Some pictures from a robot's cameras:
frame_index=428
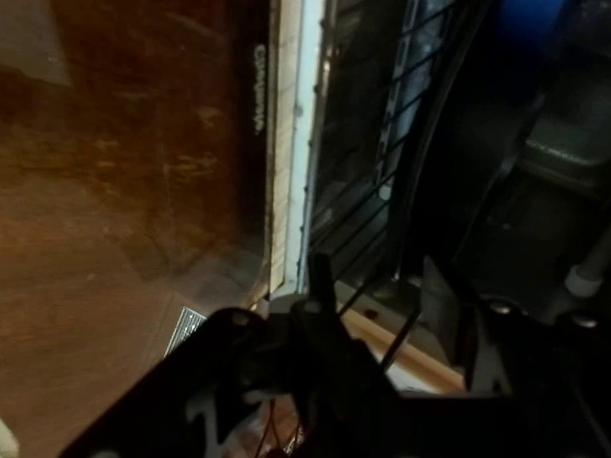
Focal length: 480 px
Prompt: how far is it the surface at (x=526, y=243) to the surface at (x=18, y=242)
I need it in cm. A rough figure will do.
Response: 30 cm

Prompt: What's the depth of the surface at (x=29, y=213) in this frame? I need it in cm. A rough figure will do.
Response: 17 cm

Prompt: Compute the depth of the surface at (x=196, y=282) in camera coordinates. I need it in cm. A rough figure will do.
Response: 27 cm

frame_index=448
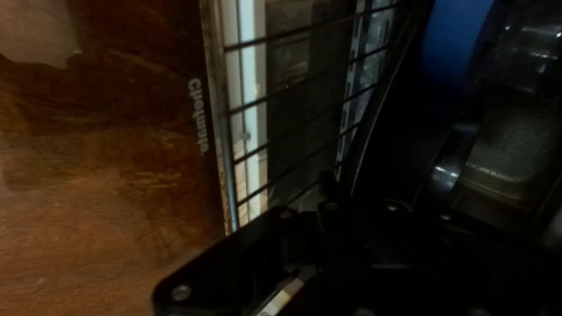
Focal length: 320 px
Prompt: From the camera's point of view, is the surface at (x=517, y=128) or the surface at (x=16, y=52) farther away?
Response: The surface at (x=517, y=128)

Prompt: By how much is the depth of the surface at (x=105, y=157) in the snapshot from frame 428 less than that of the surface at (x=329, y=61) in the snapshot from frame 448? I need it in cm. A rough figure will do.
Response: 3 cm

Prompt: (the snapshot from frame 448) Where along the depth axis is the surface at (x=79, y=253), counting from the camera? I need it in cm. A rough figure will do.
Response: 16 cm

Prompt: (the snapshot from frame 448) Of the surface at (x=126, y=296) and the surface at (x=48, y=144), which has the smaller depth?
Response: The surface at (x=48, y=144)

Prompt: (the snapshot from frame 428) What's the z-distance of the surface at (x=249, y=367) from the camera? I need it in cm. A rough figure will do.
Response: 11 cm

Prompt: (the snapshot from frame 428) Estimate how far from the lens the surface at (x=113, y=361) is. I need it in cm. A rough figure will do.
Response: 25 cm

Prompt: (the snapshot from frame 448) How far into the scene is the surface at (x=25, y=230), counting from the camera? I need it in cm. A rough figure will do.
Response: 14 cm

